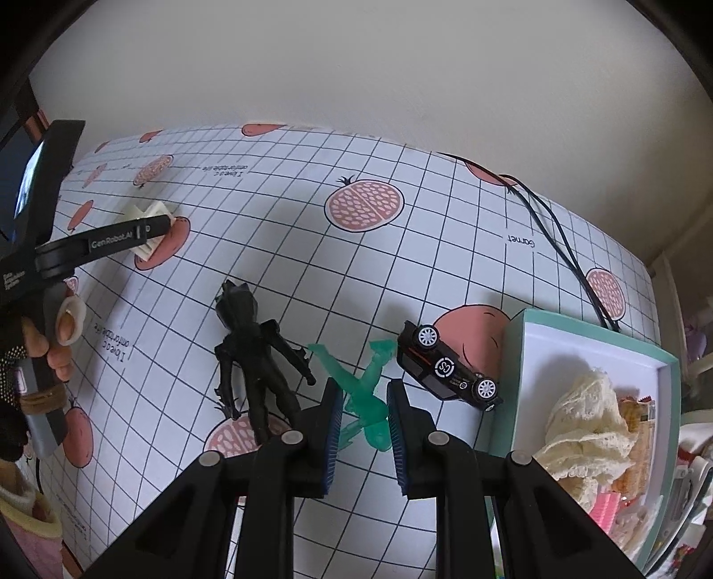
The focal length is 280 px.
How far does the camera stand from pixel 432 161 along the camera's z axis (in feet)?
0.827

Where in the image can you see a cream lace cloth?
(584, 423)

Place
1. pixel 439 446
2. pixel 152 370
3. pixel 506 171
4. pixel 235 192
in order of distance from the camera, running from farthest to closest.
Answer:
1. pixel 506 171
2. pixel 235 192
3. pixel 152 370
4. pixel 439 446

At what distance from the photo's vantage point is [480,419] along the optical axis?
156 mm

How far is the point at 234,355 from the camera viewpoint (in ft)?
0.482

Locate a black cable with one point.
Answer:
(574,265)

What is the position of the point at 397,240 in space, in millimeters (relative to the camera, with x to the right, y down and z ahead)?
(28, -58, 208)

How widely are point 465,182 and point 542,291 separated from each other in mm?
132

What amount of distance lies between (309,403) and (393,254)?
0.401ft

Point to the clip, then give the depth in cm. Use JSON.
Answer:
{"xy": [154, 209], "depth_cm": 19.2}

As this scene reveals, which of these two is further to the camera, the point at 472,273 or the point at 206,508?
the point at 472,273

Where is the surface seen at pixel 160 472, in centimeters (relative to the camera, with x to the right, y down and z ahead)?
(-14.5, 11.4, 13.2)

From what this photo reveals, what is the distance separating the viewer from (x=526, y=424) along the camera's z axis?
14.9cm

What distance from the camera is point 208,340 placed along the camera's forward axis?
17.4 cm

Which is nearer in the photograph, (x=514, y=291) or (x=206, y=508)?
(x=206, y=508)

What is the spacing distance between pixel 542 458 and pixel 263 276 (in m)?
0.220

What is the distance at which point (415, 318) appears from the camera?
0.183 m

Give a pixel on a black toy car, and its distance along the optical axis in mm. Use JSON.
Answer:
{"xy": [450, 370], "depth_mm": 139}

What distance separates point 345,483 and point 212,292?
164 mm

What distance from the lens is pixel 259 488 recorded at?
0.055 m

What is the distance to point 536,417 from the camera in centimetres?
15.0
